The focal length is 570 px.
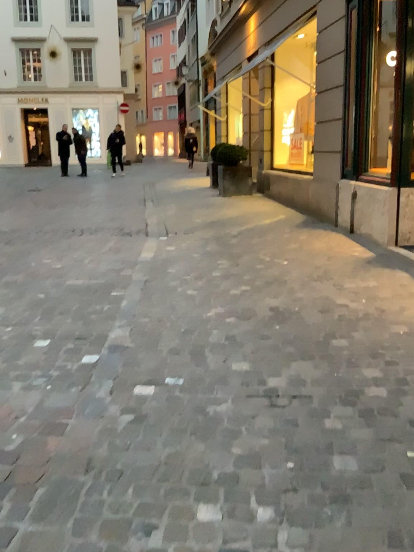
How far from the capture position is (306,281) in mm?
4677

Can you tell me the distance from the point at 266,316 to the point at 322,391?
115 centimetres

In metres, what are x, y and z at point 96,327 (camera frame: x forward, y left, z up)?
(3.66, 0.70, -0.33)

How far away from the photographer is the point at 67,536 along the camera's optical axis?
71.0 inches

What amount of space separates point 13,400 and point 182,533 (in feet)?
4.08

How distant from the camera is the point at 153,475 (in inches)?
83.3

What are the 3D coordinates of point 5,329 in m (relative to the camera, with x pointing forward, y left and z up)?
(3.65, 1.28, -0.34)

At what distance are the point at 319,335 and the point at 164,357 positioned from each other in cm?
98

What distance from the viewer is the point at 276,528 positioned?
6.03ft

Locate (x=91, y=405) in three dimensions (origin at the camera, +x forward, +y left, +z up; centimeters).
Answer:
(265, 53, -59)

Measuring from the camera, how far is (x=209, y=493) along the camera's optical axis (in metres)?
2.01

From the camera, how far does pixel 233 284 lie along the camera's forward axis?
15.1 ft

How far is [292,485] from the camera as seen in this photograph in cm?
205

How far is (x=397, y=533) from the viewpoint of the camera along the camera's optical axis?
1805 mm

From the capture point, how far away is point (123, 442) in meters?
2.33

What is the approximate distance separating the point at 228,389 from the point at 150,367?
48 cm
